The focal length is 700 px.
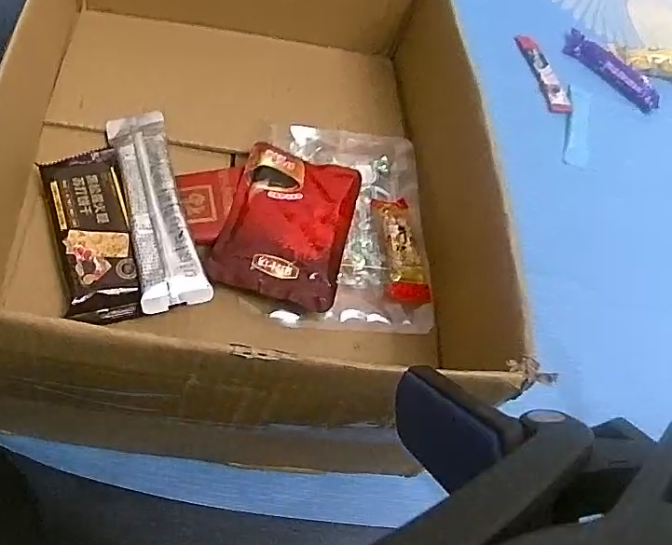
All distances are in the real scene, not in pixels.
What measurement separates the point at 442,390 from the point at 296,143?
0.365m

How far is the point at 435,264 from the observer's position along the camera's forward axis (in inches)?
17.24

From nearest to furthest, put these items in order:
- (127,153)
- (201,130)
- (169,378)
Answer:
(169,378), (127,153), (201,130)

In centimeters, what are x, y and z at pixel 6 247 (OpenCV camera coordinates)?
(-18.9, -1.2, 36.8)

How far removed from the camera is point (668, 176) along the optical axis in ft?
2.029

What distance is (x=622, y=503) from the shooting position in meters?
0.078

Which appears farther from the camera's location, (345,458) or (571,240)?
(571,240)

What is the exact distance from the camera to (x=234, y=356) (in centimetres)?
28.0

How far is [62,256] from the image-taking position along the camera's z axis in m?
0.371

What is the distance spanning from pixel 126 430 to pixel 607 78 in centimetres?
58.3

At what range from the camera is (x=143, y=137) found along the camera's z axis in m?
0.434

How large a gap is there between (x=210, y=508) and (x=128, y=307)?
12.4cm

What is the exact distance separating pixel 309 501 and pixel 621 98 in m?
0.513

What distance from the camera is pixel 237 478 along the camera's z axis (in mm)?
384

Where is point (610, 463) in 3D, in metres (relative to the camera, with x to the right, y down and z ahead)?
(0.042, 0.028, 0.094)

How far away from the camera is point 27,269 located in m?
0.375

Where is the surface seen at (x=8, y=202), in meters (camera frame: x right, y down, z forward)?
(-0.187, -0.039, 0.365)

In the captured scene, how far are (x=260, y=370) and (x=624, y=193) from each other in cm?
43.4

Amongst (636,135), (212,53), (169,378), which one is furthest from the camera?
(636,135)

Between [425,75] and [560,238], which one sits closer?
[425,75]

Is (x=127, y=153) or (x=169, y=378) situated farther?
(x=127, y=153)

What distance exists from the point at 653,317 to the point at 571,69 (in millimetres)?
277

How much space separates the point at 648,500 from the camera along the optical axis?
0.078 meters
